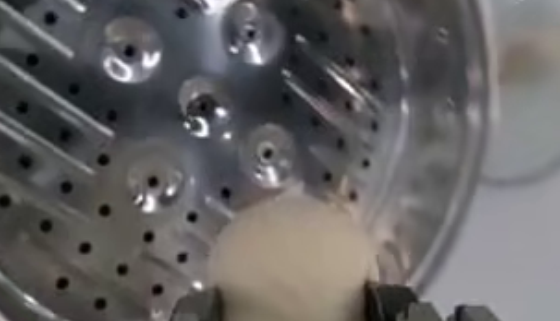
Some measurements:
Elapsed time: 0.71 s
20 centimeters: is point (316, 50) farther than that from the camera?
Yes
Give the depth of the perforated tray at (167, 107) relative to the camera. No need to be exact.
Around 35 centimeters
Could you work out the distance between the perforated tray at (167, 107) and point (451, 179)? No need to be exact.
Around 17 centimeters
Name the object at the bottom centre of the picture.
It is a smooth, cream-coloured, rounded item that looks like a steamed bun.
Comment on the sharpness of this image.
The image is rather soft and blurry, with little fine detail.
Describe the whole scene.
A pale, rounded, dough-like object sits between two dark gripper fingers at the bottom of the view. Behind it is a shiny round metal surface with many small holes, raised bumps and long ridges. A plain light grey surface shows on the right.
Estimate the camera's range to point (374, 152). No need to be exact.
Around 41 centimeters
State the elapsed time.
The elapsed time is 0.71 s.
